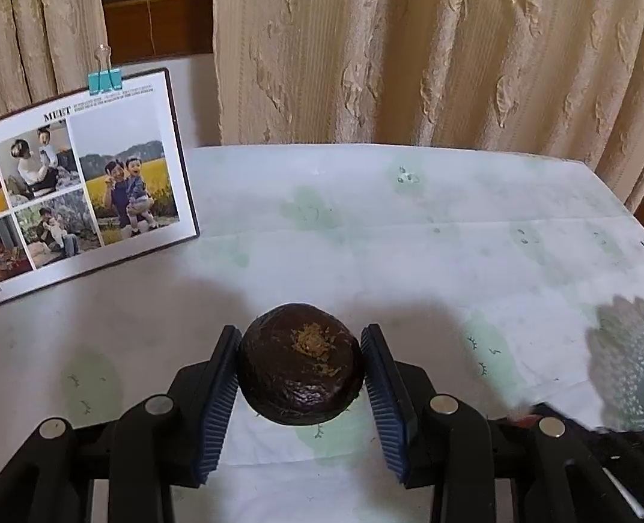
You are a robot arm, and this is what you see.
> Estimate the camera's range to the clipped photo board at pixel 35,199. In centimeters, please. Leave out the unit.
21.4
> Estimate the camera's range to the spot at pixel 194,290. In centimeters, please. Leave out the unit.
26.6
> Estimate the camera's range to the dark brown round fruit at pixel 300,364. In centimeters, please. Leave out the unit.
10.0
> Estimate the camera's range to the white patterned tablecloth at pixel 366,235. In centimeters, please. Leave out the unit.
32.3
> Estimate the camera's range to the spot at pixel 117,231. In centimeters, please. Leave out the unit.
26.2
> Estimate the camera's range to the spot at pixel 467,242. In centimeters, please. Leave out the unit.
32.9
> What's the distance from my viewpoint to the spot at pixel 385,211, in centimeters? Leave out the unit.
34.6
> Which object, the spot at pixel 574,308 or the spot at pixel 376,471, has more distance to the camera?
spot at pixel 574,308
